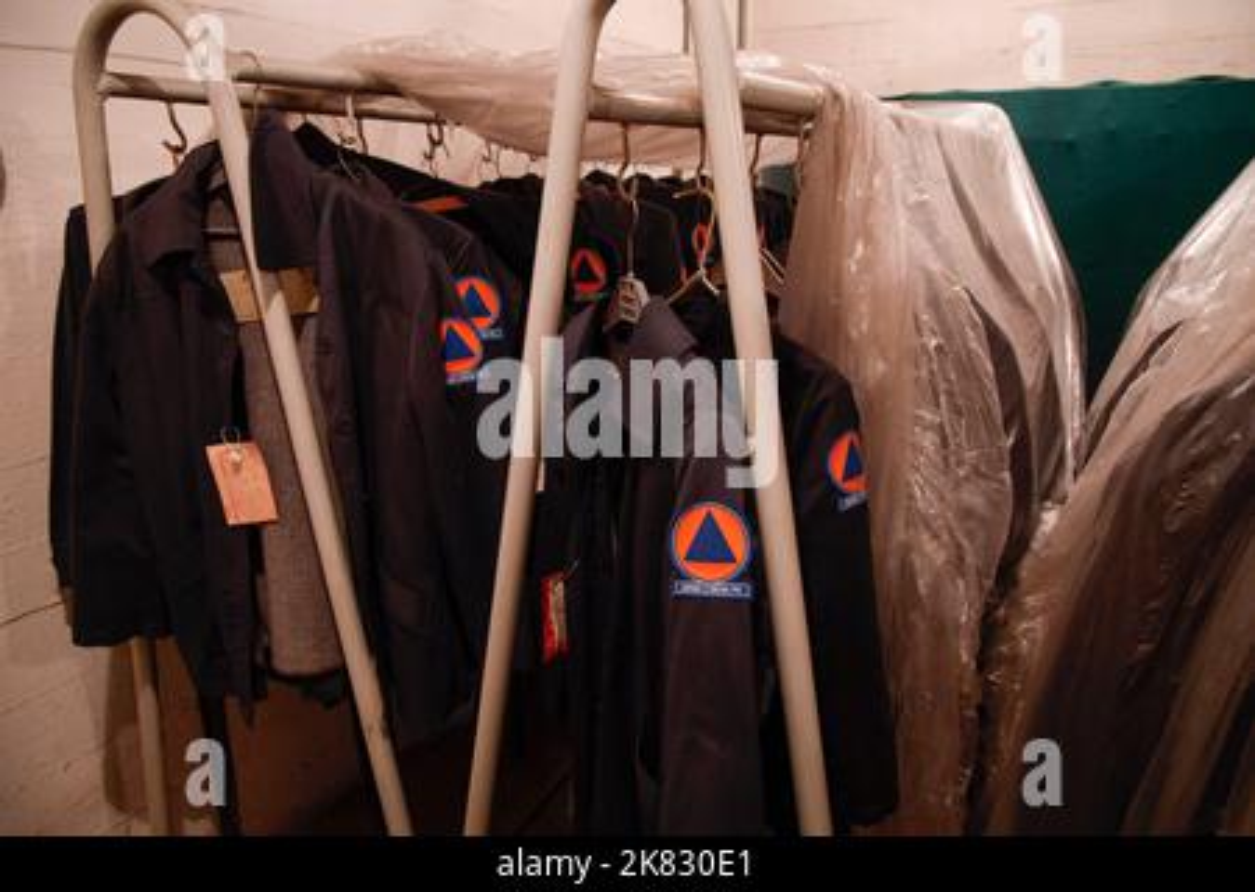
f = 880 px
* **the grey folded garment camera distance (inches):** 48.5
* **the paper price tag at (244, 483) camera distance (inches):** 46.9
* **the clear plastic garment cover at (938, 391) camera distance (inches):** 47.2
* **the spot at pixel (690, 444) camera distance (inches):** 36.6
